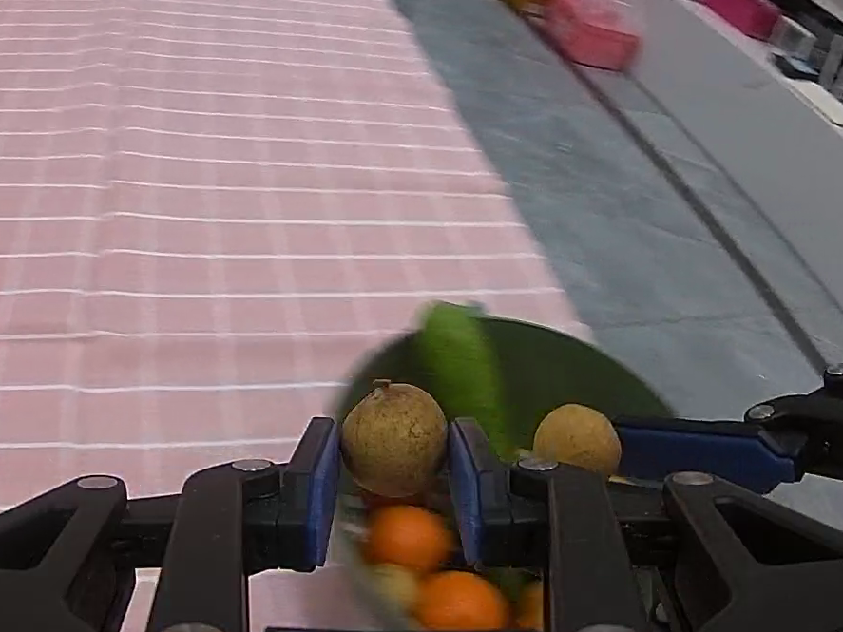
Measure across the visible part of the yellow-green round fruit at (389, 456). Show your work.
Real size ≈ 2.5 cm
Edges: (383, 496), (401, 384)
Size in the image = √((401 − 383)² + (496 − 384)²) = 113 px
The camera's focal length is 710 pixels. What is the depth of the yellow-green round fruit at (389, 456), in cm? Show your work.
Distance = focal length × real size ÷ size in the image = 710 × 2.5 ÷ 113 = 15.7 cm
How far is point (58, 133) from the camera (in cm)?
53.0
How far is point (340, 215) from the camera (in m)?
0.537
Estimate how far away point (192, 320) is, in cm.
42.2
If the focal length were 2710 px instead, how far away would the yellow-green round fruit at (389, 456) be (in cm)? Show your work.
Distance = focal length × real size ÷ size in the image = 2710 × 2.5 ÷ 113 = 60.0 cm
